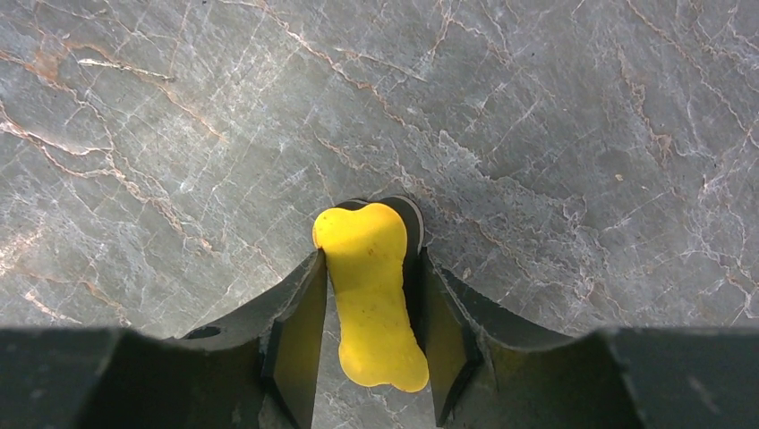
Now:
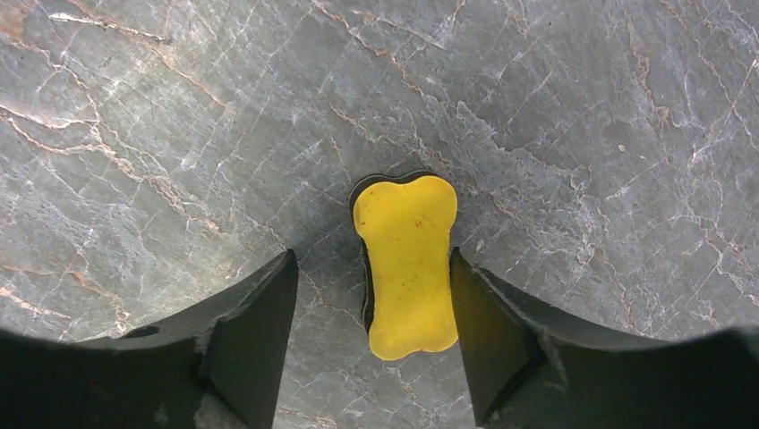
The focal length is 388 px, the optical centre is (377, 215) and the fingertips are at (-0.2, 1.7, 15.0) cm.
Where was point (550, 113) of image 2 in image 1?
[537, 142]
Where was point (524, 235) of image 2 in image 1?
[514, 265]
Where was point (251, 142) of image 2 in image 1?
[242, 168]
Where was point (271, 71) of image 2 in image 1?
[261, 104]
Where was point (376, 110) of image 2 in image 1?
[358, 139]
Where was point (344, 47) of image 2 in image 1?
[328, 82]
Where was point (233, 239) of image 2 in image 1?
[224, 257]
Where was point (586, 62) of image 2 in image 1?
[574, 90]
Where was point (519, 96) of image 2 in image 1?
[503, 125]
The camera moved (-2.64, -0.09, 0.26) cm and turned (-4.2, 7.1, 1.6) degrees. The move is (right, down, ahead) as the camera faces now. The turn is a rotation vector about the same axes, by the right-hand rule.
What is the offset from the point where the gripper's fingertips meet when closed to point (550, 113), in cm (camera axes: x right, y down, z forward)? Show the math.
In image 1: (537, 142)
Lens distortion: small
With the camera's turn undone = (537, 142) rotated by (4.2, -7.1, -1.6) degrees = (483, 112)
Parallax in x = 483 - 550 = -67 px
Pixels from centre = 483 - 377 = 106 px
Depth = (focal length * move right - pixels from centre * move ahead) / parallax = (388 * (-2.64) - 106 * 0.26) / (-67) = (-1024.32 - 27.56) / (-67) = -1051.88 / (-67) = 15.7 cm
Right of the camera = (x - centre x) * depth / focal length = (550 - 377) * 15.7 / 388 = 7.0 cm
Down from the camera = (y - centre y) * depth / focal length = (113 - 215) * 15.7 / 388 = -4.1 cm
Offset = (right, down, depth) - fingertips = (7.0, -4.1, 15.7) - (-0.2, 1.7, 15.0) = (7.2, -5.8, 0.7) cm
Between the fingers? no
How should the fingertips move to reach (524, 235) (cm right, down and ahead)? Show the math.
In image 1: (514, 265)
Lens distortion: small
With the camera's turn undone = (514, 265) rotated by (4.2, -7.1, -1.6) degrees = (462, 232)
Parallax in x = 462 - 524 = -62 px
Pixels from centre = 462 - 377 = 85 px
Depth = (focal length * move right - pixels from centre * move ahead) / parallax = (388 * (-2.64) - 85 * 0.26) / (-62) = (-1024.32 - 22.1) / (-62) = -1046.42 / (-62) = 16.9 cm
Right of the camera = (x - centre x) * depth / focal length = (524 - 377) * 16.9 / 388 = 6.4 cm
Down from the camera = (y - centre y) * depth / focal length = (235 - 215) * 16.9 / 388 = 0.9 cm
Offset = (right, down, depth) - fingertips = (6.4, 0.9, 16.9) - (-0.2, 1.7, 15.0) = (6.6, -0.8, 1.9) cm
Between the fingers? no
